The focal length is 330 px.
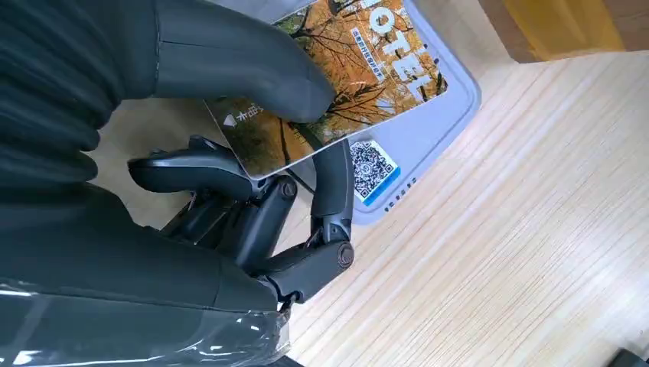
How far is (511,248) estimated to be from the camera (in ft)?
0.68

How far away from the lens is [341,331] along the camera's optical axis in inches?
7.90

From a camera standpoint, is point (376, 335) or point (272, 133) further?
point (376, 335)

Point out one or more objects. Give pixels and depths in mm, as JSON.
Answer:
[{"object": "card", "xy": [344, 85], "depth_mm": 120}, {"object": "grey sensor", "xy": [428, 138], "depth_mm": 154}]

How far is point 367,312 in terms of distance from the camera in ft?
0.66

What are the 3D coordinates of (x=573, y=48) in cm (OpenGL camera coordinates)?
(10.5, 5.8, -13.9)

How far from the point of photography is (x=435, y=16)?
16.7cm

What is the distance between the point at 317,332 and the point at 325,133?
0.13 meters

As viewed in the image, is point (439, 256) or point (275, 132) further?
point (439, 256)

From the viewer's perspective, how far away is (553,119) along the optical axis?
0.19 meters

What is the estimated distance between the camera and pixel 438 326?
212 mm

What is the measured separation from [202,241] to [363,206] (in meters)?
0.07

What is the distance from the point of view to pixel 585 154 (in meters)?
0.20

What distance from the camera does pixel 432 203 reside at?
0.19 m

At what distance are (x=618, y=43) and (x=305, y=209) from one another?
149 mm

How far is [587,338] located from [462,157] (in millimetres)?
178

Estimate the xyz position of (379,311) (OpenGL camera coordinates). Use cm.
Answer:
(3.3, -7.7, -20.2)
